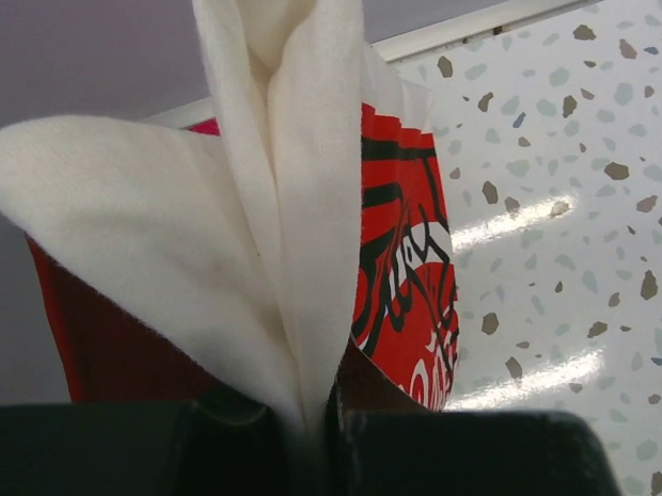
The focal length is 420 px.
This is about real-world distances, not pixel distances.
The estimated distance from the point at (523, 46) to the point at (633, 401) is 32.2 centimetres.
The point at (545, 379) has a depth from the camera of 34.4 centimetres.
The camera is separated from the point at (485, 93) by 36.5 centimetres.
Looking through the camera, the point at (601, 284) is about 34.8 centimetres away.
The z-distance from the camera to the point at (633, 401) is 34.0 centimetres.
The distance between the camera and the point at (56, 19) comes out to 24.8 centimetres.
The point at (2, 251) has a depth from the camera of 34.3 centimetres.
